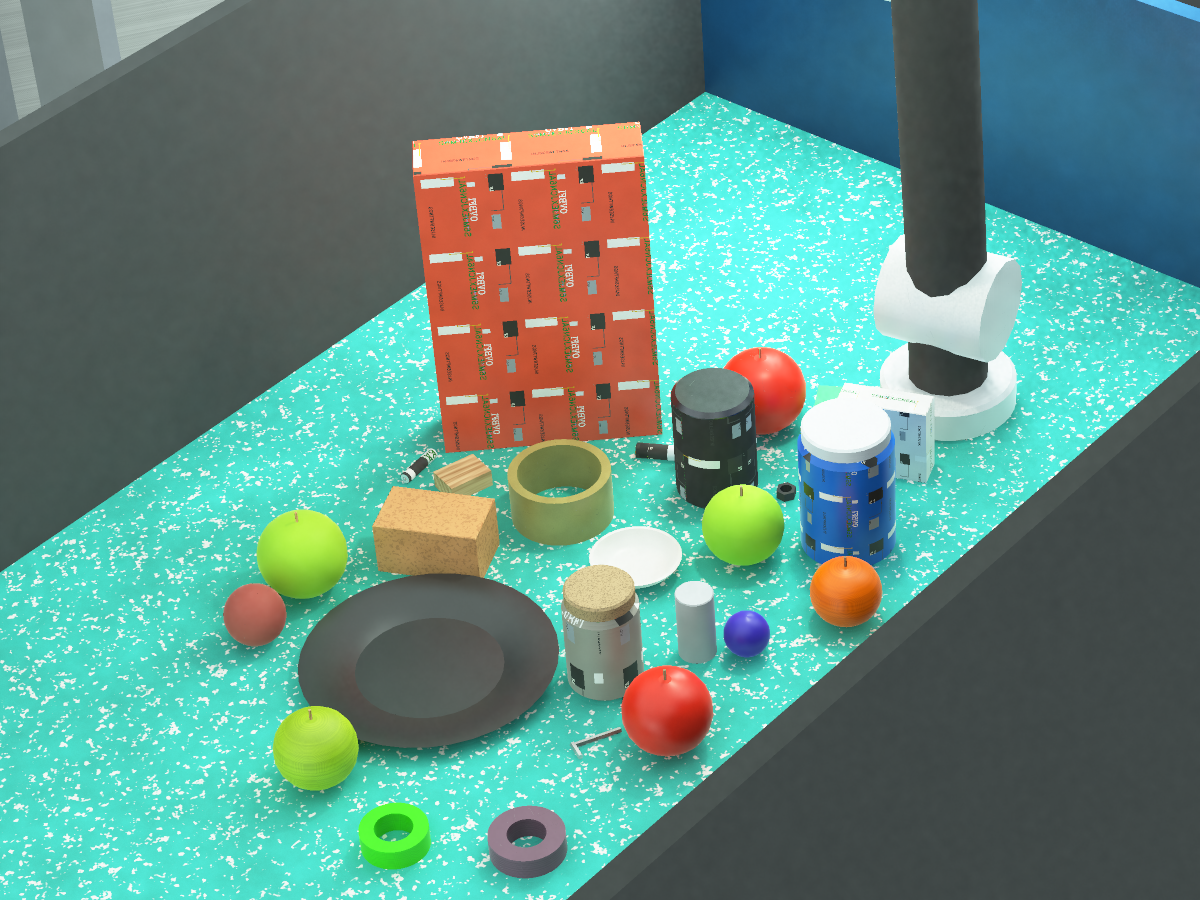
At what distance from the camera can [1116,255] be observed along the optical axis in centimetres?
322.7

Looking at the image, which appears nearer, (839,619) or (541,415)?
(839,619)

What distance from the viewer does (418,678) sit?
2795 mm

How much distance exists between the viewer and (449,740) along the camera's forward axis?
2717mm

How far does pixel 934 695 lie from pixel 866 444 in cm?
69.9

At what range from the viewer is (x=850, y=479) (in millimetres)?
2808

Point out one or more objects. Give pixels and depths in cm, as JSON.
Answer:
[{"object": "jar", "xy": [847, 481], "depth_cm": 280.9}]

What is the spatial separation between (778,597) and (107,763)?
59.1cm

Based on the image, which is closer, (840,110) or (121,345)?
(121,345)

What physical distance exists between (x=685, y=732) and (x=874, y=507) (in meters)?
0.297

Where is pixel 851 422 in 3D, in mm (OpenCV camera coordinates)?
(216, -24, 2824)

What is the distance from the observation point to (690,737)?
267.2 cm

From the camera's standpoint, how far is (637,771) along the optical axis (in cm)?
269.4

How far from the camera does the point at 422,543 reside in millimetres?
2882

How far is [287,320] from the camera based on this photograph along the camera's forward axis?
10.256 ft

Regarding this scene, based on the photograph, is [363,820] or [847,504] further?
[847,504]

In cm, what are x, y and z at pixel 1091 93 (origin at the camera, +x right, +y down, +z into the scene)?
(46.9, -34.0, 314.1)

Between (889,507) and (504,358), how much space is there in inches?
15.19
